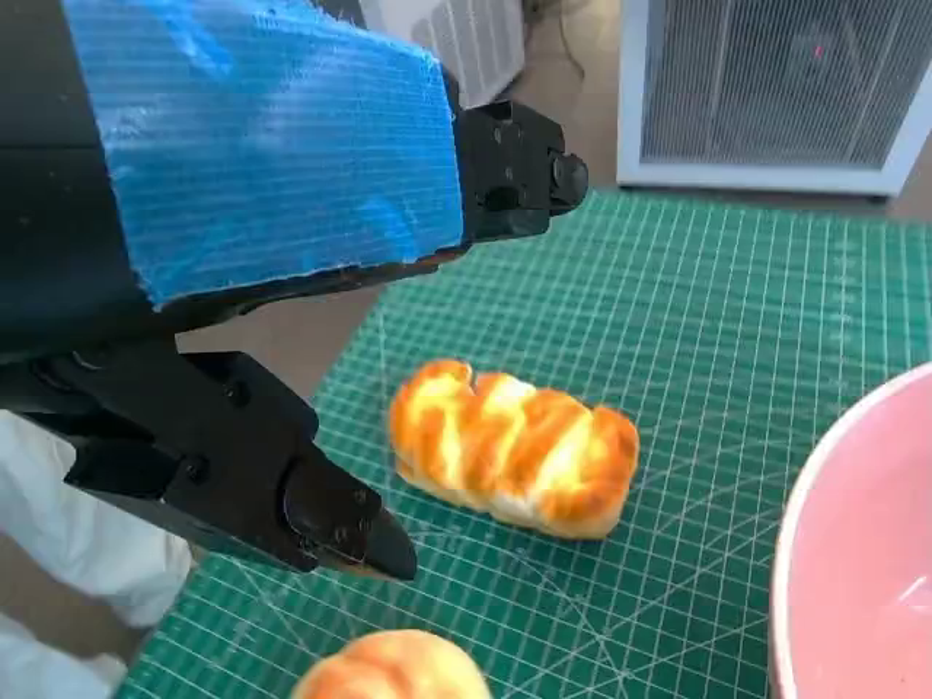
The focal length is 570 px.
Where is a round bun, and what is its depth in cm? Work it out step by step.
Pixel: (395, 672)
Endpoints: (315, 664), (476, 664)
Size in pixels = 476 - 315 = 161 px
Actual size: about 5.7 cm
Depth = focal length * actual size / size in pixels = 570 * 5.7 / 161 = 20.2 cm
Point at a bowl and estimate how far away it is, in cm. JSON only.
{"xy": [867, 540], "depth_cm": 18.1}
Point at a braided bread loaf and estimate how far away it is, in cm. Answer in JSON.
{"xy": [513, 447], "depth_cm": 23.3}
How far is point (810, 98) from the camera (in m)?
1.201
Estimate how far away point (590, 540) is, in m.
0.244
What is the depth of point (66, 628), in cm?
97.1
